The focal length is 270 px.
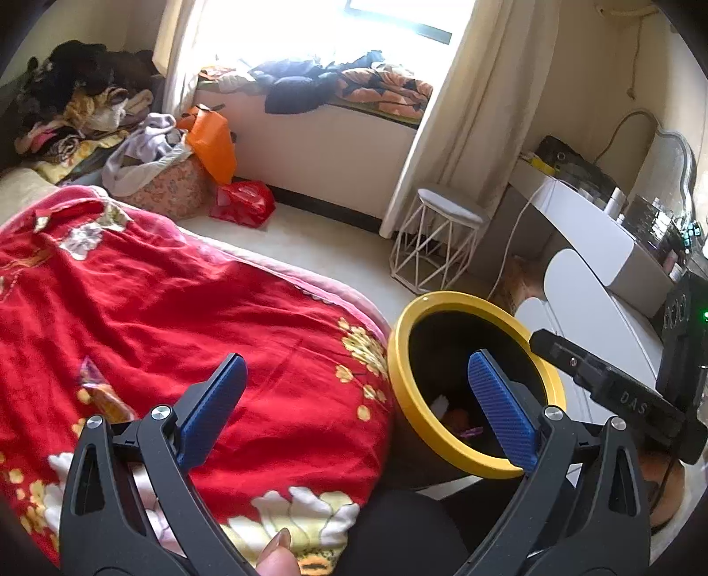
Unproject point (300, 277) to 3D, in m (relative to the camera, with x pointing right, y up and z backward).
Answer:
(-0.073, 0.007, -0.365)

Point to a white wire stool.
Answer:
(437, 244)

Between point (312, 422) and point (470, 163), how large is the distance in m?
1.300

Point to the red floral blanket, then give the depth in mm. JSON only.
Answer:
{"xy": [176, 310], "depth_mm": 249}

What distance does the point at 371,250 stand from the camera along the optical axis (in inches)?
55.98

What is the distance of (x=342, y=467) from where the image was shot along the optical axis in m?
0.189

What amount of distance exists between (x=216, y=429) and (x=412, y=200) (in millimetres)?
1221

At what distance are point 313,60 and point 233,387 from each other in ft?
5.234

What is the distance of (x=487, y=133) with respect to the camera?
1023mm

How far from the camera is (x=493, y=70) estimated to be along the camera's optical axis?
827mm

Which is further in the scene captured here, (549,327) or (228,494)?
(549,327)

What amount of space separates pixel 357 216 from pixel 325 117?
59.2cm

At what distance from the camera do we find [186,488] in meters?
0.040

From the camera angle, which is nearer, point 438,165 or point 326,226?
point 438,165

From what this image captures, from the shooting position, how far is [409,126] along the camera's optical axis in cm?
117.1

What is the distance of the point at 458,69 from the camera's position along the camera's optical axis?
806 millimetres

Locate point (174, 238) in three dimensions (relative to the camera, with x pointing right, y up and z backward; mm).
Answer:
(-244, 60, -310)

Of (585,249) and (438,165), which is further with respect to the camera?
(438,165)

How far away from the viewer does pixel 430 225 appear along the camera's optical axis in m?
1.157
